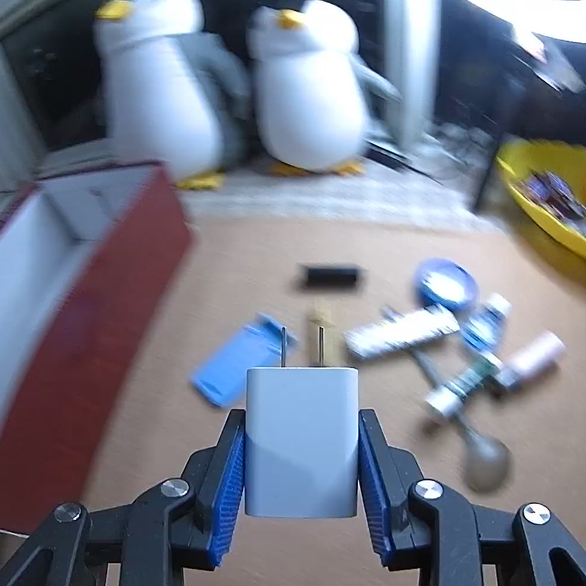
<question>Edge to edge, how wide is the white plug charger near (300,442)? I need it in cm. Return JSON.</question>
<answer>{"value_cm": 3}</answer>
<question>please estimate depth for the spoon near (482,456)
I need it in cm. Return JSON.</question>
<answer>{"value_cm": 22}</answer>
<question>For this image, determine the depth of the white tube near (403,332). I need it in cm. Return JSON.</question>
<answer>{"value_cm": 27}</answer>
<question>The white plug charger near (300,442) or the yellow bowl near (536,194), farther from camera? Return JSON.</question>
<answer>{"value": "yellow bowl"}</answer>
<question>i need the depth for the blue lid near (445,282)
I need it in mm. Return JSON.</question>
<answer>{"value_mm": 290}</answer>
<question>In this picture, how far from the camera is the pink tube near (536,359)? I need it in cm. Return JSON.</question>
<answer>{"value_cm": 24}</answer>
